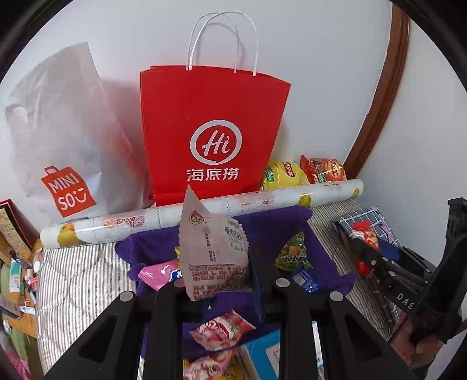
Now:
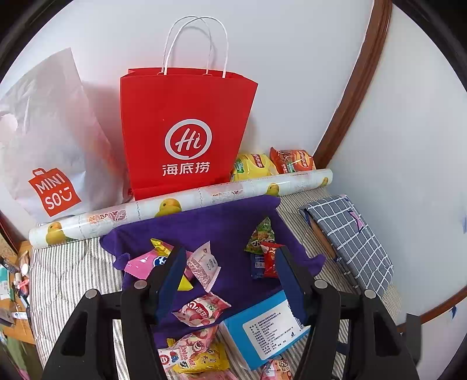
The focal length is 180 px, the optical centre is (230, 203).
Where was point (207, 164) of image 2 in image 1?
[236, 170]
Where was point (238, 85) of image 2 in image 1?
[269, 86]
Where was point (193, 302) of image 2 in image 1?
[213, 322]
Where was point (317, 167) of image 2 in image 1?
[347, 177]
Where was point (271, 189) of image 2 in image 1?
[303, 200]
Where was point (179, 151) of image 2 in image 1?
[205, 155]
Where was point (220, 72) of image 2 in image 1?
[250, 72]
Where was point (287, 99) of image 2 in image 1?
[318, 105]
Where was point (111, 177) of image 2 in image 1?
[130, 180]
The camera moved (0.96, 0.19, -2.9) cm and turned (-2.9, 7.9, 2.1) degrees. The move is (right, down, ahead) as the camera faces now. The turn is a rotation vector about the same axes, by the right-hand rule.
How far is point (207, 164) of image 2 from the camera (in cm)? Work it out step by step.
Same point in image 1: (236, 170)
Lens distortion: small
With the camera's turn undone = (236, 170) rotated by (2.9, -7.9, -2.1) degrees = (210, 161)
Parallax in x = 210 - 207 = 3 px, too small to triangulate
Depth ≈ 35.5 cm
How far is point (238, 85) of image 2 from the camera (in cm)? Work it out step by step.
Same point in image 1: (269, 86)
Lens distortion: too large to triangulate
Depth ≈ 25.2 cm
